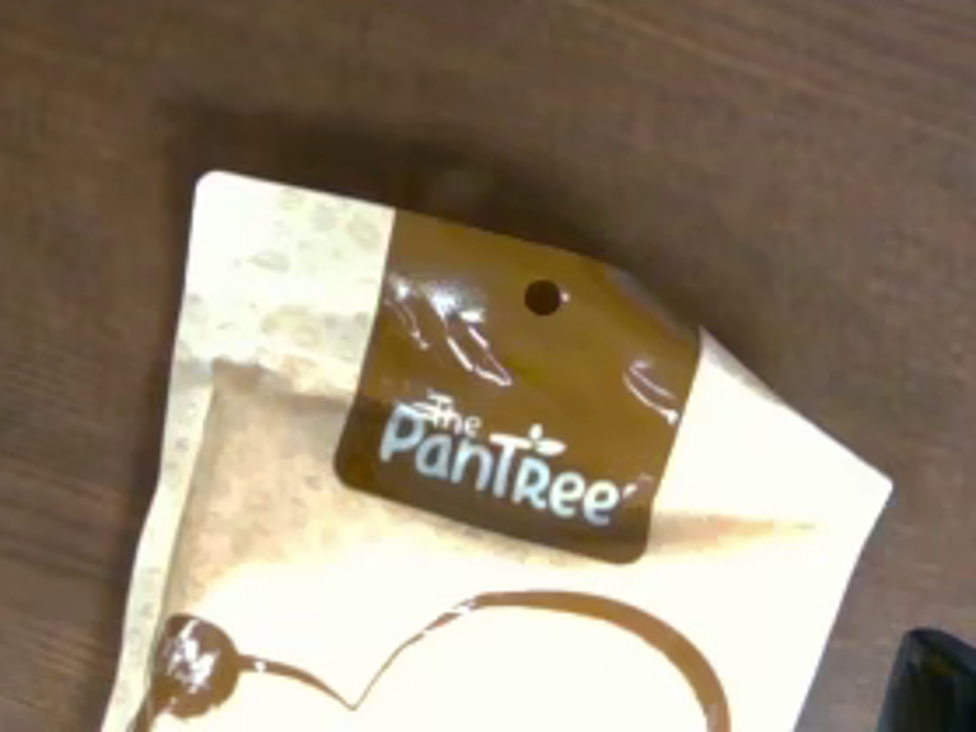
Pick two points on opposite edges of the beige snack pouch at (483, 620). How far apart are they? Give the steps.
Actual size ≈ 15.0 cm
Endpoints: (142, 550), (807, 687)
Size in pixels = √((807 − 142)² + (687 − 550)²) = 679 px
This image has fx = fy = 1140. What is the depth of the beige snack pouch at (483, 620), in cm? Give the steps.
Distance from the camera = focal length × actual size / size in pixels = 1140 × 15.0 / 679 = 25.2 cm
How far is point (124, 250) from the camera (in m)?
0.276
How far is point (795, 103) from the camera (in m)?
0.274
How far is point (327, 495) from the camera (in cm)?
25.3
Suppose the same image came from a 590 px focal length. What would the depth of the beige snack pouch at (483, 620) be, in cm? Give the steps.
Distance from the camera = focal length × actual size / size in pixels = 590 × 15.0 / 679 = 13.0 cm
